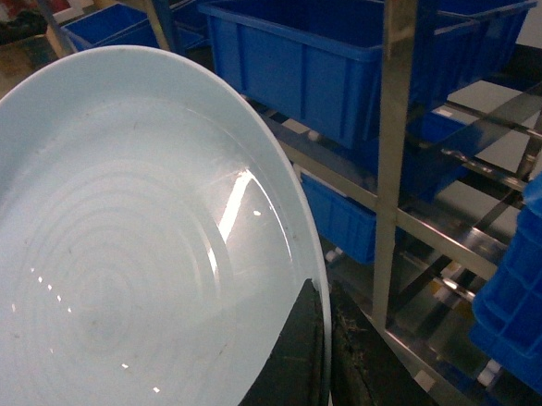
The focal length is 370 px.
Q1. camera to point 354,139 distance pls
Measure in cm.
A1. Approx. 63.0 cm

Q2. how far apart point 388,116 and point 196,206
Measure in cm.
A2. Approx. 38.2 cm

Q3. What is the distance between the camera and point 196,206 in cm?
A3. Approx. 12.6 cm

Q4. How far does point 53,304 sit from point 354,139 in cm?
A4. Approx. 55.7 cm

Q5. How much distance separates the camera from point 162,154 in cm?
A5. Approx. 13.4 cm

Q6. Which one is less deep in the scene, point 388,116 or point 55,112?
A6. Point 55,112

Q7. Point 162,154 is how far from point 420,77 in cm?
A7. Approx. 36.6 cm

